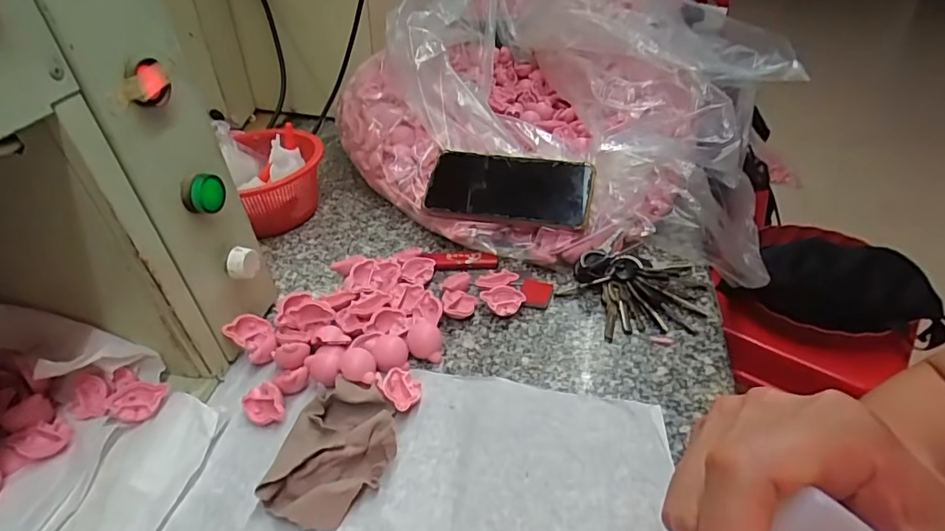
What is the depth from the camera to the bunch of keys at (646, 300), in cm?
45.9
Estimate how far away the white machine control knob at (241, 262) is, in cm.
41.5
